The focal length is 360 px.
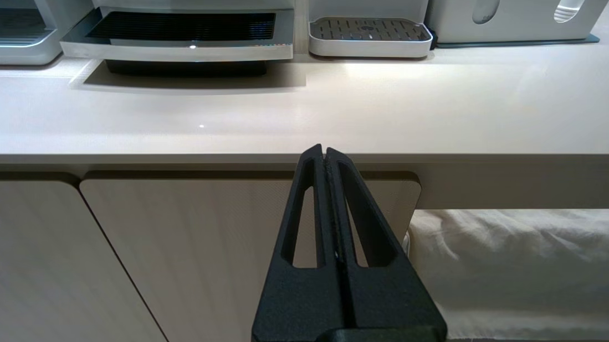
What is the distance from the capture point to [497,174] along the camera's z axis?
1.397ft

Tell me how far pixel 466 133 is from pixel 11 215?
22.31 inches

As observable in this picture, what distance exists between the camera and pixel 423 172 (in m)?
0.421

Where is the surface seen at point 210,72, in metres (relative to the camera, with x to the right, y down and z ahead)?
(-0.131, -0.137, 0.501)

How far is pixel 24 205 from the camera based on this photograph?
1.401ft

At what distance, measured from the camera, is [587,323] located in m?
0.771

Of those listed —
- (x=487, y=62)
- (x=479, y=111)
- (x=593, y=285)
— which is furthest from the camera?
(x=593, y=285)

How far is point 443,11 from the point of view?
567mm

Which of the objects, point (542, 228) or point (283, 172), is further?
point (542, 228)

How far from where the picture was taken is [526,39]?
2.009 feet

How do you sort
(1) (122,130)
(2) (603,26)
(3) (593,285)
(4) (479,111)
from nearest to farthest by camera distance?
(1) (122,130) < (4) (479,111) < (2) (603,26) < (3) (593,285)

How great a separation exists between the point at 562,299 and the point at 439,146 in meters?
0.611

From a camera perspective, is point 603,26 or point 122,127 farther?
point 603,26

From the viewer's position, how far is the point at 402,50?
1.801ft

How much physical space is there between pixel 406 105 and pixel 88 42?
40.8 cm

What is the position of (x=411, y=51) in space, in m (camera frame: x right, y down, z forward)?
(0.160, -0.181, 0.551)

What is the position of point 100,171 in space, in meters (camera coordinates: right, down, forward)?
(-0.235, 0.000, 0.405)

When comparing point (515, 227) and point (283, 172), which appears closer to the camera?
point (283, 172)

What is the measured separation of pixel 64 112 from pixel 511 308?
0.889m

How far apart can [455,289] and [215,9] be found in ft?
2.307

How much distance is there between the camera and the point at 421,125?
1.428ft

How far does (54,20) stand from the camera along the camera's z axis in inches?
20.40

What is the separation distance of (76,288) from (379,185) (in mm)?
508
